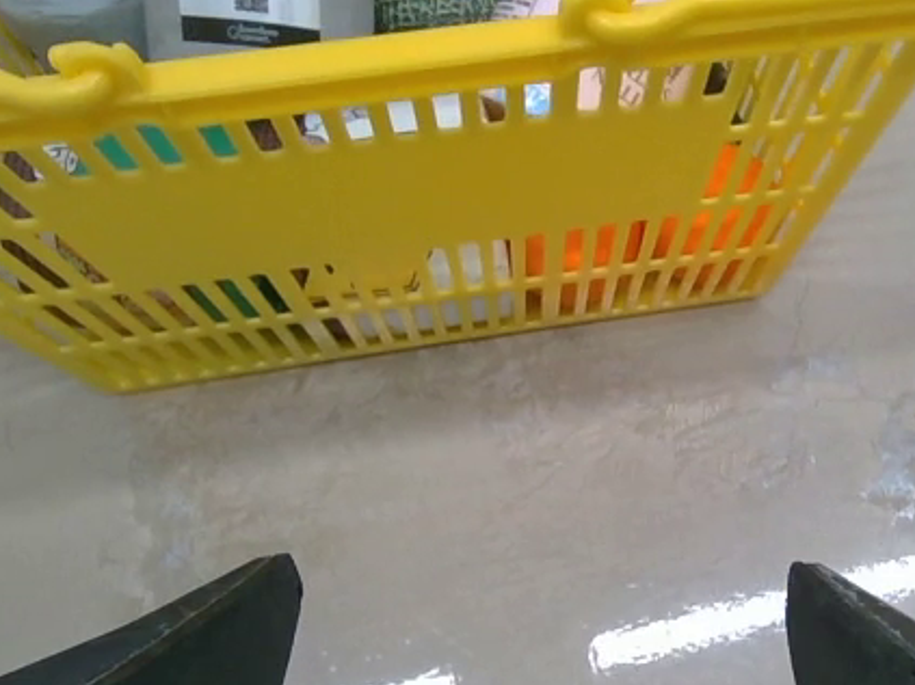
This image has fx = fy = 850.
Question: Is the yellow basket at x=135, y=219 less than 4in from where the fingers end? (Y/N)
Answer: N.

